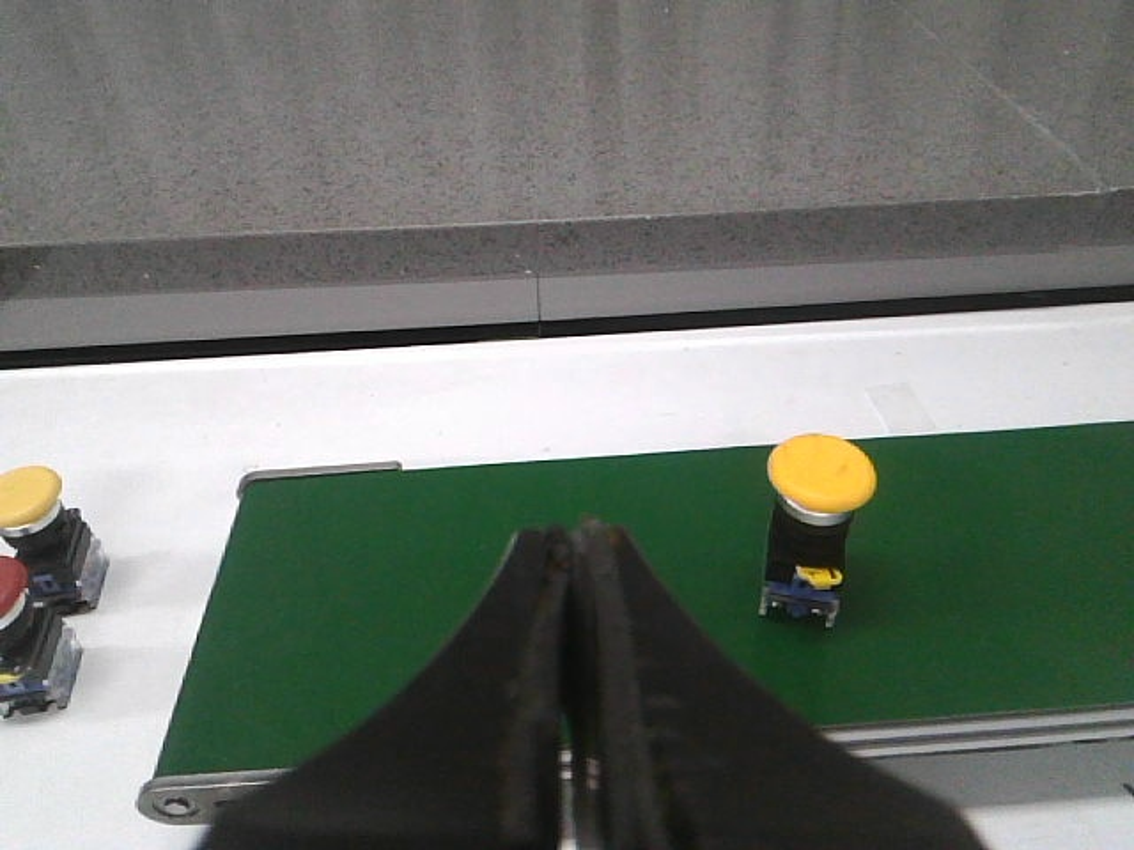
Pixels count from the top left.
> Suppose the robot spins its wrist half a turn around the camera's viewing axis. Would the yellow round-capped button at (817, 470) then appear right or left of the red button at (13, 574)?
Left.
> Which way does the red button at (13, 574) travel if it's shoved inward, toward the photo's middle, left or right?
Right.
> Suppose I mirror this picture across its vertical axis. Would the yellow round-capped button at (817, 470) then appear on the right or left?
Left.
